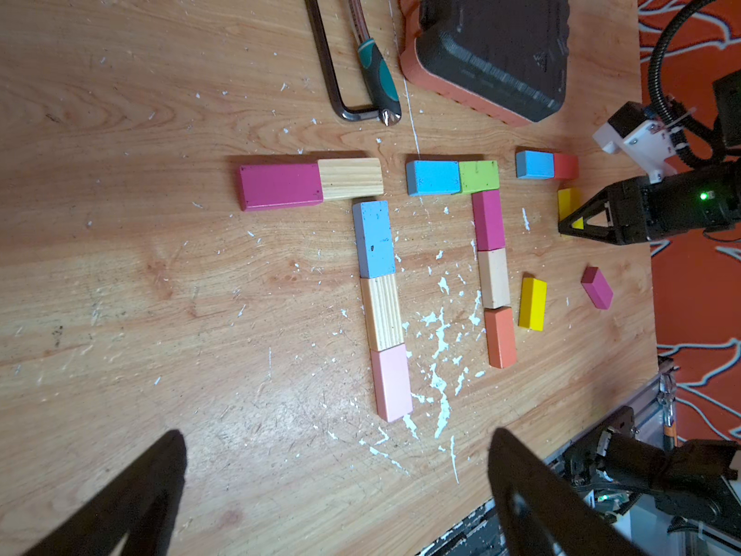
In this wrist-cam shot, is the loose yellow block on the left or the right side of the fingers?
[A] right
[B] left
[A]
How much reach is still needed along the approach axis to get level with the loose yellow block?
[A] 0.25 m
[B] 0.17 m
[A]
